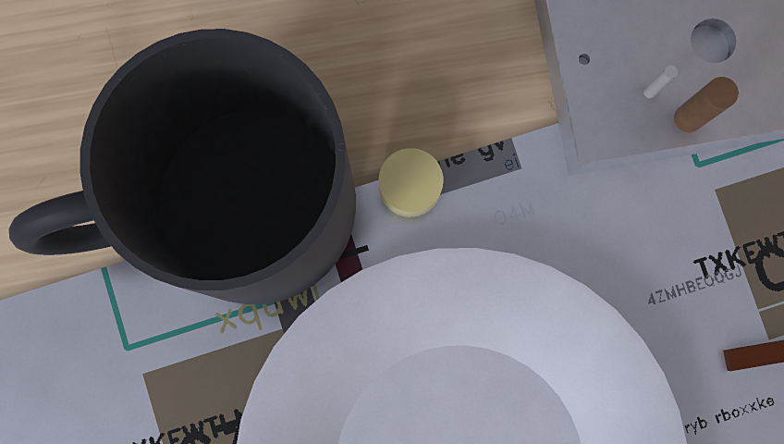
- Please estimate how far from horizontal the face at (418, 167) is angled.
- 0°.
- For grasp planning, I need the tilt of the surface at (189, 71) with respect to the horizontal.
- 90°.
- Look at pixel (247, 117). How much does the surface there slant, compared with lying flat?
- 0°.
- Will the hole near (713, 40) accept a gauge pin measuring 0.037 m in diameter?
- No.
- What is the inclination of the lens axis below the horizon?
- 83°.
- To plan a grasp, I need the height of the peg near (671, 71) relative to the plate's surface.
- 0.030 m.
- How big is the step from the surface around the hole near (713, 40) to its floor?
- 0.009 m.
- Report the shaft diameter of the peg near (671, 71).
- 0.005 m.
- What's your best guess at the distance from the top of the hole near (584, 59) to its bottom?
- 0.005 m.
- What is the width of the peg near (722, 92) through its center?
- 0.011 m.
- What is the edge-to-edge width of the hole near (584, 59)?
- 0.004 m.
